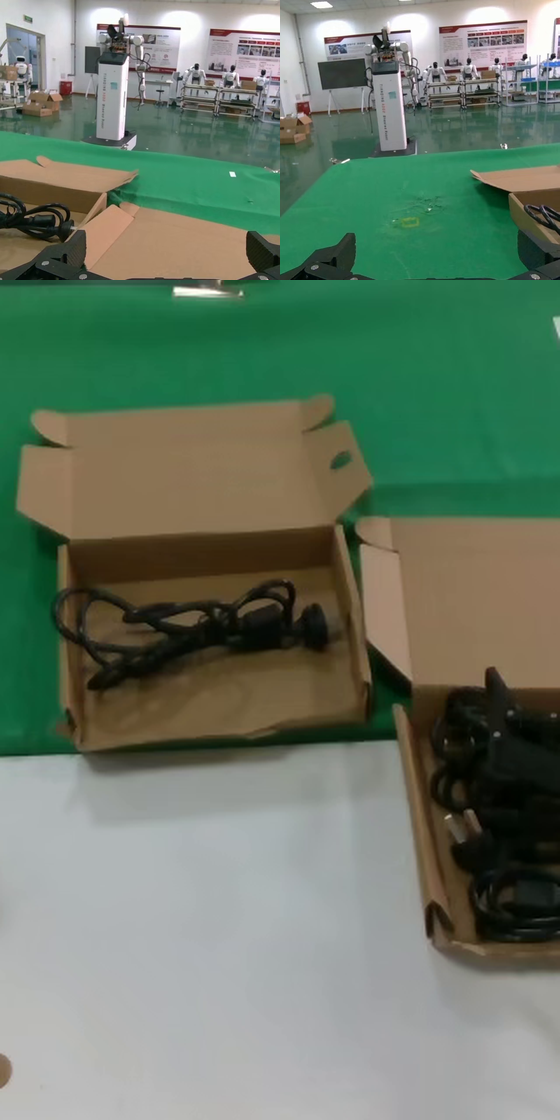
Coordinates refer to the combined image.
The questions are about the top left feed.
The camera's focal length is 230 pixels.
Input: Judging by depth only, is the spot at column 105, row 113 nearer to the viewer than the spot at column 143, row 231?
Output: nope
Input: Judging by depth only, is the lid @ column 194, row 239 nearer to the viewer than the spot at column 248, row 74?
Output: yep
Input: Judging by depth only, is the spot at column 278, row 203 nearer to the viewer than the spot at column 109, row 171?
Output: yep
